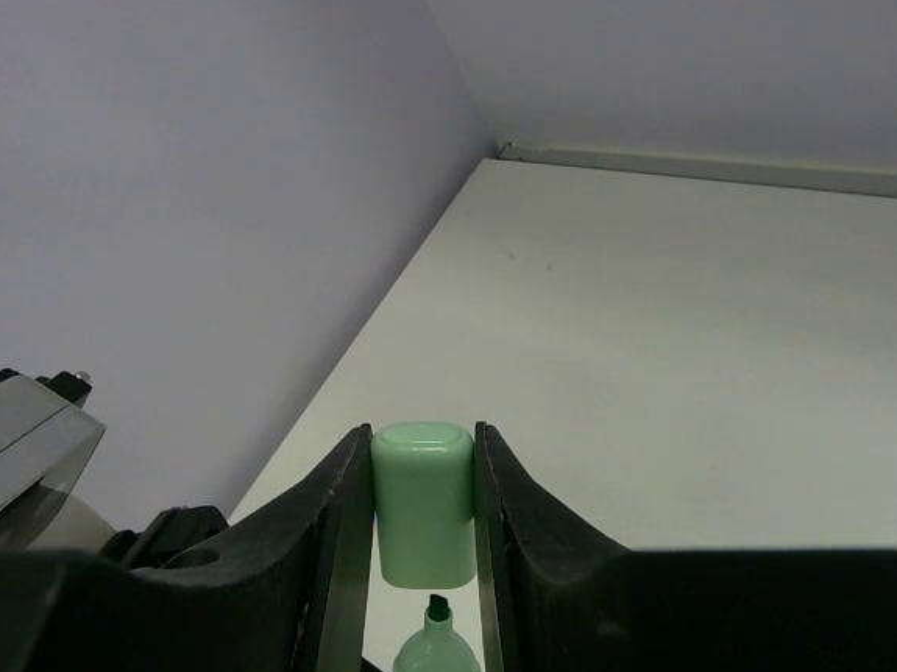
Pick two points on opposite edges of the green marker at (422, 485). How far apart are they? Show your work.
True span: about 4.1 cm
Edge pixels: (422, 423), (424, 588)
Span in pixels = sqrt((424 - 422)^2 + (588 - 423)^2) = 165 px
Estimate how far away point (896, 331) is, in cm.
43.7
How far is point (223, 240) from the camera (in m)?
0.58
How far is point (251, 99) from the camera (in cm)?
56.1
